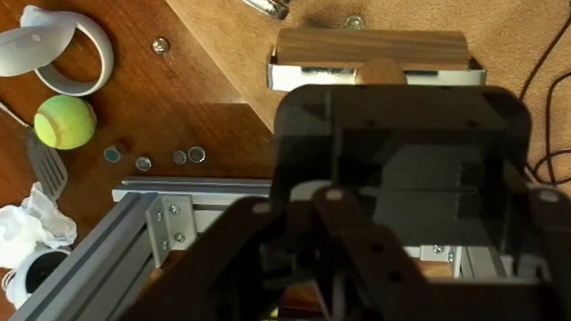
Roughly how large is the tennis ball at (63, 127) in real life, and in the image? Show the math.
Actual span ≈ 6.0 cm
Opposite edges: (59, 149), (70, 97)
Span in pixels = √((70 − 59)² + (149 − 97)²) = 53 px
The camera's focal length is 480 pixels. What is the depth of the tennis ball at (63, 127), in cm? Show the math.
Depth = focal length × actual span / span in pixels = 480 × 6.0 / 53 = 54.3 cm
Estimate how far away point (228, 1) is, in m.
0.51
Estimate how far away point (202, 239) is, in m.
0.10
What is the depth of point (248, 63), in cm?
53.5
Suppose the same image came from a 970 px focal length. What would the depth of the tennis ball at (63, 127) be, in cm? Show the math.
Depth = focal length × actual span / span in pixels = 970 × 6.0 / 53 = 109.8 cm
